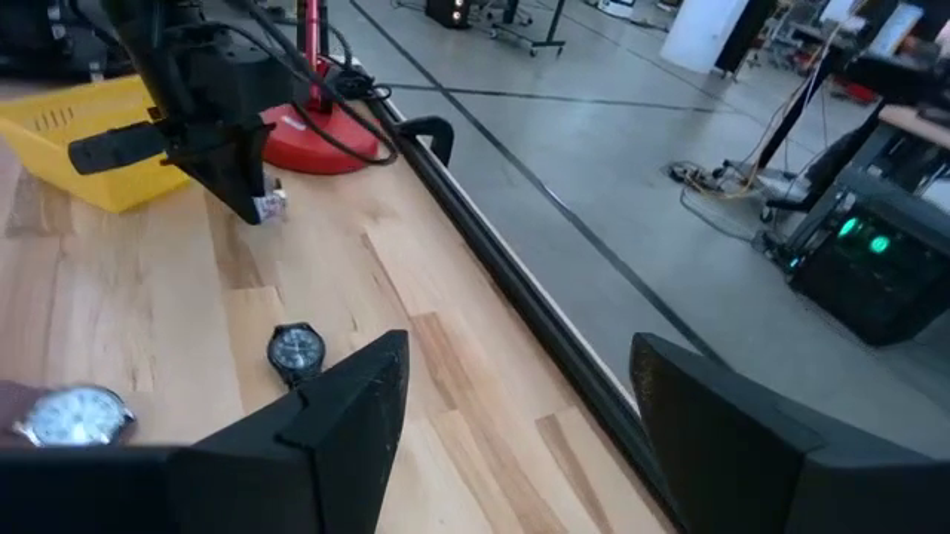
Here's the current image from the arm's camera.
gripper advance needed to reach the wristwatch near (77, 416) (cm)	11.1
the watch near (294, 346) depth (cm)	32.0
left-right and up-down from the gripper axis to the wristwatch near (77, 416) (cm; positive means left and up)	(21.9, -10.4)
the watch near (294, 346) side relative to gripper (left/right)	left
